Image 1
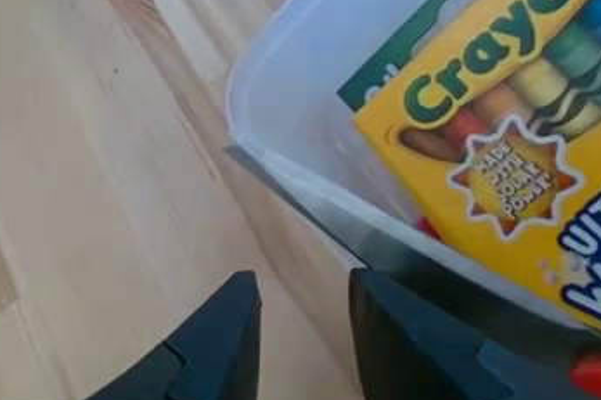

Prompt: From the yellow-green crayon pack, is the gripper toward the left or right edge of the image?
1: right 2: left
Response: 2

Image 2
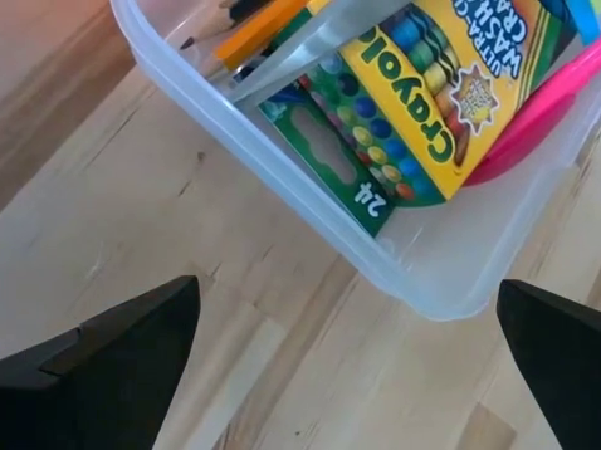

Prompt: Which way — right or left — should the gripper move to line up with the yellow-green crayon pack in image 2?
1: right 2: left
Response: 1

